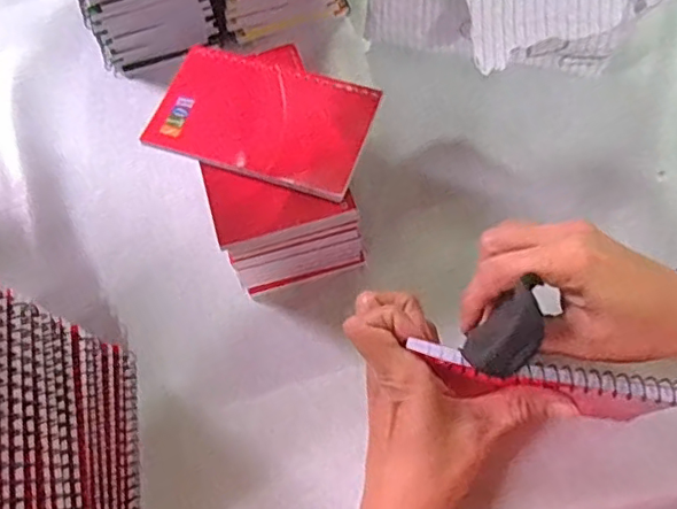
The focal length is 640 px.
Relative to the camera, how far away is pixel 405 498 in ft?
1.039

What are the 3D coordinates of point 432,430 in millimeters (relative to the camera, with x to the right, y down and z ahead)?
(45, 86, 319)

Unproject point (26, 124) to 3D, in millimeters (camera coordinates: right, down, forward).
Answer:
(-247, -103, 491)

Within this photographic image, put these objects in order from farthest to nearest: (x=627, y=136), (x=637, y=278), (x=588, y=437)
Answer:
(x=627, y=136) > (x=588, y=437) > (x=637, y=278)

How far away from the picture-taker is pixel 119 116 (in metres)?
0.488

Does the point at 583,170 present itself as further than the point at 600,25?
Yes

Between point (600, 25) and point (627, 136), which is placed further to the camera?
point (627, 136)

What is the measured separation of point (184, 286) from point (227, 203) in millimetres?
87

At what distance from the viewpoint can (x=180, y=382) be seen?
1.315ft

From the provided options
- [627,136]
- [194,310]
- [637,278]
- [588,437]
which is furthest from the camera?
[627,136]

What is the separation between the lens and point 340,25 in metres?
0.519

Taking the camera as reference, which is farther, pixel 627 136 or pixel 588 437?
pixel 627 136

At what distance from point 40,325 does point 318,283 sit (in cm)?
18.0

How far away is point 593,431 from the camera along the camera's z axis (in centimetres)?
37.9

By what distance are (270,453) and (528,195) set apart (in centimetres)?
24.2

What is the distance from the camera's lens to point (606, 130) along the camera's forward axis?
0.466 meters

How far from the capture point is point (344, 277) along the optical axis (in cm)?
42.6

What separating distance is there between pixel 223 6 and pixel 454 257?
0.261m

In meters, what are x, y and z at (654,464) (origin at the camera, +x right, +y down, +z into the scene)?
(0.179, 0.119, 0.375)

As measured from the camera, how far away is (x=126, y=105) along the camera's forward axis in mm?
490

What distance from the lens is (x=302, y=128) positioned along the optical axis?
385 mm

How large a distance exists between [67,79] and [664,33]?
474mm

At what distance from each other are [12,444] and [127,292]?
0.183 m
